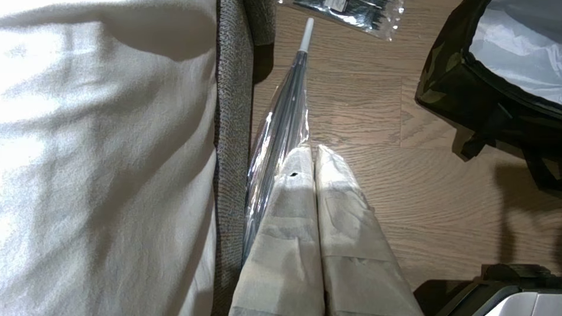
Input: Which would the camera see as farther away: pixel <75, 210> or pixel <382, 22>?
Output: Pixel <382, 22>, it's more distant.
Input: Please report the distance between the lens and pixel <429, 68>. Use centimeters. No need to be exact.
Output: About 68 cm.
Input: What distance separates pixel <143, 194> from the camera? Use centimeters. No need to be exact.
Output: 20 cm, roughly.
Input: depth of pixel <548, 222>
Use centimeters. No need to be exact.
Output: It's roughly 66 cm from the lens.
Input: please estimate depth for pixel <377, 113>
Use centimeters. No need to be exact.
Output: Estimated at 70 cm.
